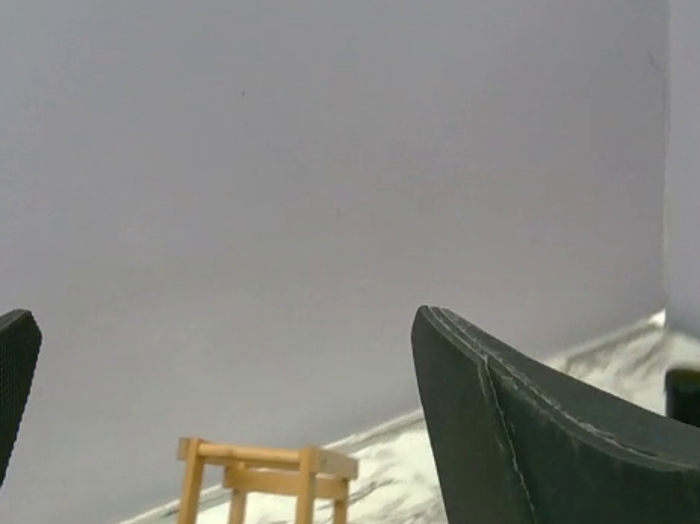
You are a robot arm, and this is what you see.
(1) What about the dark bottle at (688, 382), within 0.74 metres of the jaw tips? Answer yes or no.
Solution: yes
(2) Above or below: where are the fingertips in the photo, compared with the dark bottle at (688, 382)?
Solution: above
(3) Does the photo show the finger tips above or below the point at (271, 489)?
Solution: above
